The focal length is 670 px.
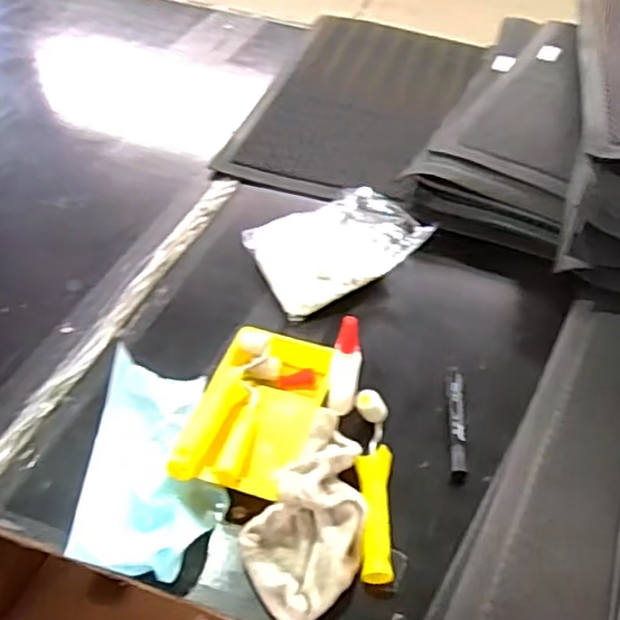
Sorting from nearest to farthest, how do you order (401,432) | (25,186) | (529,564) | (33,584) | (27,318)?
1. (529,564)
2. (401,432)
3. (27,318)
4. (25,186)
5. (33,584)

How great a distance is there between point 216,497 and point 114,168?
589mm

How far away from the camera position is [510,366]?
2.581 ft

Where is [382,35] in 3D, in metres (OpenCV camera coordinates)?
(0.150, -0.557, 1.418)

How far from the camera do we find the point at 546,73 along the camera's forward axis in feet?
3.743

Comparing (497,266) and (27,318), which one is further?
(497,266)

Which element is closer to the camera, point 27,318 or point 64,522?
point 64,522

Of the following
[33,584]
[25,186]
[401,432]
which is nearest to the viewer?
[401,432]

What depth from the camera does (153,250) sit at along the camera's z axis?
912mm

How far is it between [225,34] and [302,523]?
1.069 meters

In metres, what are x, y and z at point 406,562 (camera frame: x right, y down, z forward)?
(0.090, 0.236, 0.600)

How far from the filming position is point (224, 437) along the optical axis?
65.2 centimetres

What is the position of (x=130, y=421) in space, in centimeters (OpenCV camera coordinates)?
(-18.6, 11.7, 69.8)

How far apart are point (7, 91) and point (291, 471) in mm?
982

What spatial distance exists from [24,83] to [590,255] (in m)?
1.036

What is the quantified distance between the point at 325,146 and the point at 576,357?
54.9 centimetres

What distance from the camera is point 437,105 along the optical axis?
1.231 metres

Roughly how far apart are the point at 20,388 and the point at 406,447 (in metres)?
0.419

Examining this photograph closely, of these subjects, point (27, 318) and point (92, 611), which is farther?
point (92, 611)

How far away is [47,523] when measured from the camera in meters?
0.612

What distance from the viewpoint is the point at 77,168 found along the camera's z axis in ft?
3.449

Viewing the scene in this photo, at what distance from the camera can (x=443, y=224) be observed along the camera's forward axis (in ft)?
3.051

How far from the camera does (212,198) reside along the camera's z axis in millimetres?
984
